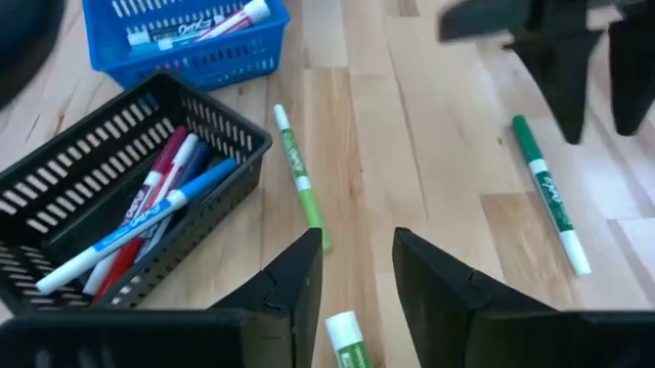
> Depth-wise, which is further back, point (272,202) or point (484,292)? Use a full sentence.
Comparing point (272,202) with point (484,292), the object at greater depth is point (272,202).
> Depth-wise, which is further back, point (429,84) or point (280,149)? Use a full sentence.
Comparing point (429,84) with point (280,149), the object at greater depth is point (429,84).
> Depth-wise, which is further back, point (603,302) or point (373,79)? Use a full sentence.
Comparing point (603,302) with point (373,79), the object at greater depth is point (373,79).
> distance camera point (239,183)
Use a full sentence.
Point (239,183) sits 215 mm from the camera.
